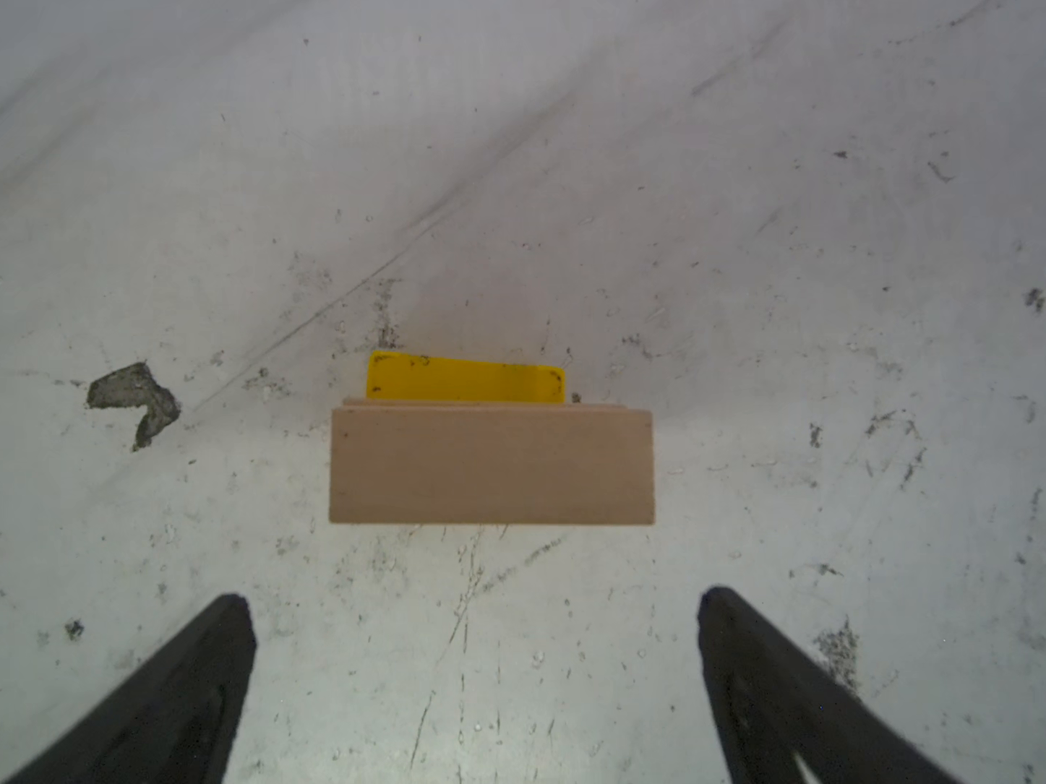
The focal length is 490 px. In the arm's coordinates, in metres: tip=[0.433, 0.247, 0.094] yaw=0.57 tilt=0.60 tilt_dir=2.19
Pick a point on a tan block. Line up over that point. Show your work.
Tan block: pixel (492, 464)
Where the gripper would land: (470, 523)
Offset right in the picture ≈ 0.006 m
Offset up in the picture ≈ 0.025 m
Picture right, in the arm's axes = (cos(yaw), sin(yaw)) = (cos(0.57), sin(0.57)) = (0.842, 0.540)
Picture up, in the arm's axes = (-sin(yaw), cos(yaw)) = (-0.540, 0.842)
Move = offset right · picture right + offset up · picture up = 0.006 · (0.842, 0.540) + 0.025 · (-0.540, 0.842) = (-0.008, 0.024) m
New position = tip + move = (0.433, 0.247) + (-0.008, 0.024) = (0.425, 0.271) m
Distance to move = √((-0.008)² + 0.024²) = 0.025 m
Lined up to begin with (within 0.02 m)? 0.025 ≥ 0.02, so no
